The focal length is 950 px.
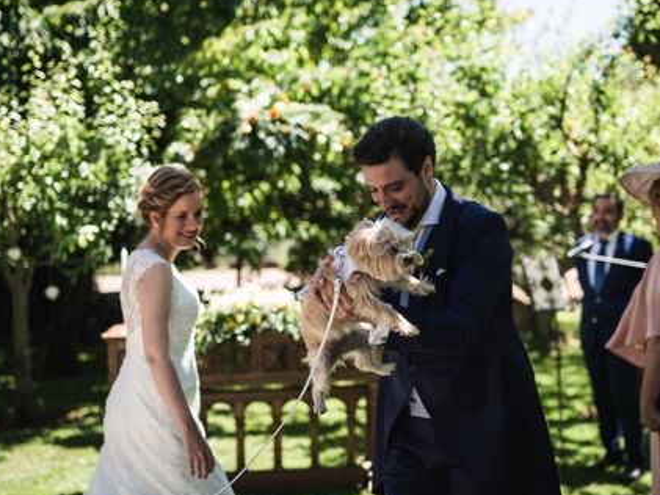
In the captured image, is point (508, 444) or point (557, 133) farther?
point (557, 133)

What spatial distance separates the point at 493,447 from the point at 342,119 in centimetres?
732

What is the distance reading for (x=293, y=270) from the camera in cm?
1295

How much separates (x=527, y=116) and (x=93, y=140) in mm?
4309

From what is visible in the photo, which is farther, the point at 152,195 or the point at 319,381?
the point at 152,195

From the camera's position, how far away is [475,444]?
2989 millimetres

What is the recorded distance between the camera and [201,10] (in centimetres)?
1128

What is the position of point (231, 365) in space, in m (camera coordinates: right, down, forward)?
(-0.72, 0.87, 6.99)

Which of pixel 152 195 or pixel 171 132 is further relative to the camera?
pixel 171 132

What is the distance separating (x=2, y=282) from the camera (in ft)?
59.6

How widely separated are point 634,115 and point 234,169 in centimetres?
432

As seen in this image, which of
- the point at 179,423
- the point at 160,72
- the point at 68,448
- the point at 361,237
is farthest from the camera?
the point at 160,72

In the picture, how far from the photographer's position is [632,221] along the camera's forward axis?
448 inches

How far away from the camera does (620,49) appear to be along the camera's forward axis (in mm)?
9543

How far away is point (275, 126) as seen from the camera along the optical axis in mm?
9628

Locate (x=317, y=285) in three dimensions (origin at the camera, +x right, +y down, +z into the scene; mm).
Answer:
(-36, 113, 2787)

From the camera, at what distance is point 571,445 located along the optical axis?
8314 mm

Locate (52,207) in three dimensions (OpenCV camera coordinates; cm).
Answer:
(-251, -36, 874)

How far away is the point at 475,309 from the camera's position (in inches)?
114

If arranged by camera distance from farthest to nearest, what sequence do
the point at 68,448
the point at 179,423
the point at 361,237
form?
1. the point at 68,448
2. the point at 179,423
3. the point at 361,237

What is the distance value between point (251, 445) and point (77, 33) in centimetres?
516

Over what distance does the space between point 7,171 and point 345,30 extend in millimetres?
4690

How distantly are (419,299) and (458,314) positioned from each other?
0.21 metres
